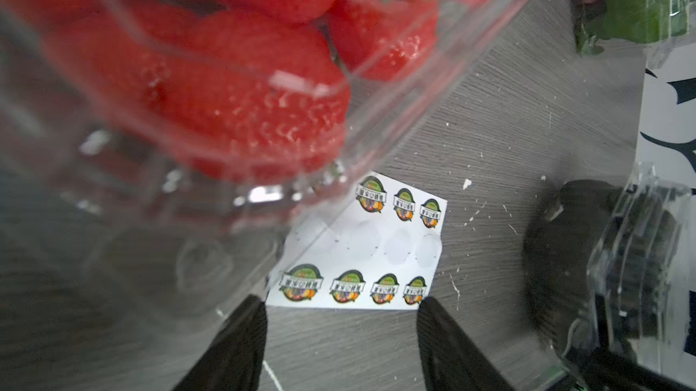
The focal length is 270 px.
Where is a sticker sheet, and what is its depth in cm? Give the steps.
Location: (365, 246)
Edges: (355, 309), (359, 182)
Size in pixels = √((359 − 355)² + (309 − 182)²) = 127 px
Physical size ≈ 6.9 cm
Distance = focal length × physical size / size in pixels = 270 × 6.9 / 127 = 14.7 cm
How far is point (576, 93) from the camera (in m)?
0.32
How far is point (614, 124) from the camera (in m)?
0.40
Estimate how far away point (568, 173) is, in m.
0.32
